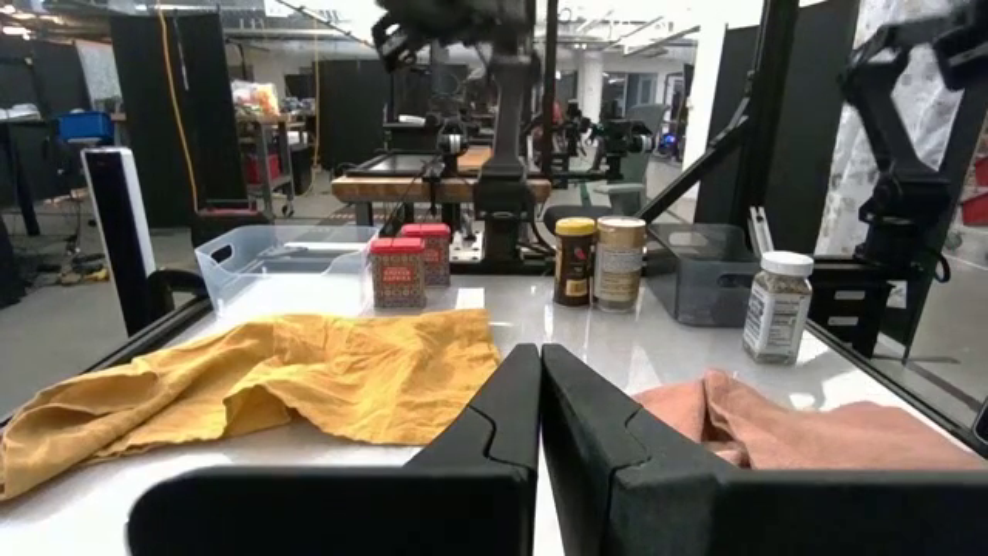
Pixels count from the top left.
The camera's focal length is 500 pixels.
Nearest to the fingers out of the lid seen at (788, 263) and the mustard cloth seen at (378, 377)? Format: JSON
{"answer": "mustard cloth"}
